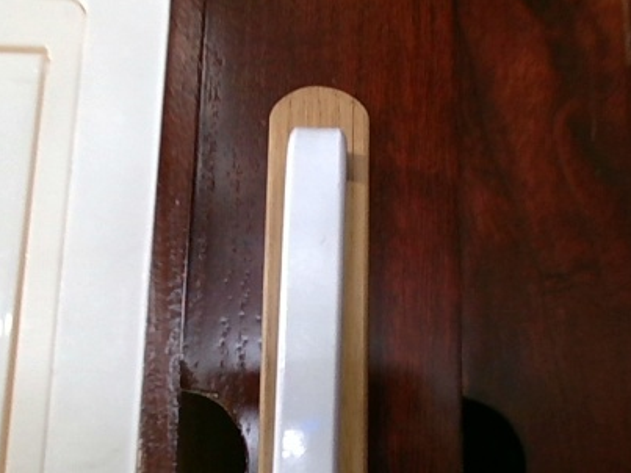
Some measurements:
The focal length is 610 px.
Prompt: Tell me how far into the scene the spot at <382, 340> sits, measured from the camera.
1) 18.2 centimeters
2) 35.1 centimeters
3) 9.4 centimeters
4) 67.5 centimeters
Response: 1

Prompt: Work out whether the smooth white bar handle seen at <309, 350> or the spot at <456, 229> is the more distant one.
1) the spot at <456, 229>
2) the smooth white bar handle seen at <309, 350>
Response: 1

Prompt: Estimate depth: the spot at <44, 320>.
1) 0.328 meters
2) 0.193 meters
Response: 2

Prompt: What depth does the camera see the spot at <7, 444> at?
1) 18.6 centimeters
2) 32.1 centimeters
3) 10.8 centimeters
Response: 1

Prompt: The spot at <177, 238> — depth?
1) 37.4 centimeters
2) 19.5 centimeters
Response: 2

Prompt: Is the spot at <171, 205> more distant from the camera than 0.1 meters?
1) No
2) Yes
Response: 2

